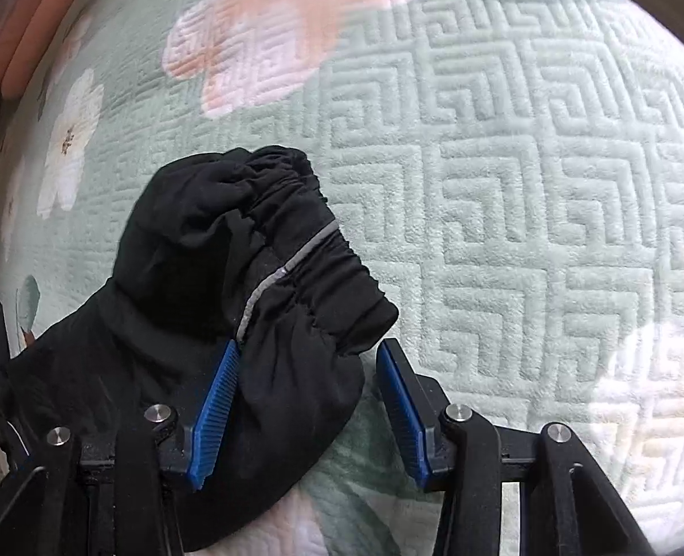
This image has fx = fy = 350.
Input: Need to know the nearer one: the spot at pixel (258, 130) or the spot at pixel (439, 413).
Output: The spot at pixel (439, 413)
Input: How much distance lies between the spot at pixel (144, 36) and the spot at pixel (542, 438), point to point?
Output: Approximately 40.0cm
Input: How far does the camera sit from the spot at pixel (470, 1)?
Output: Approximately 12.1cm
Input: distance camera the spot at pixel (400, 339)
Output: Approximately 13.4cm
Input: Camera-to-spot at pixel (417, 525) range?
Output: Approximately 12.5cm
Input: Depth to the spot at pixel (144, 36), please.
Output: Approximately 24.0cm
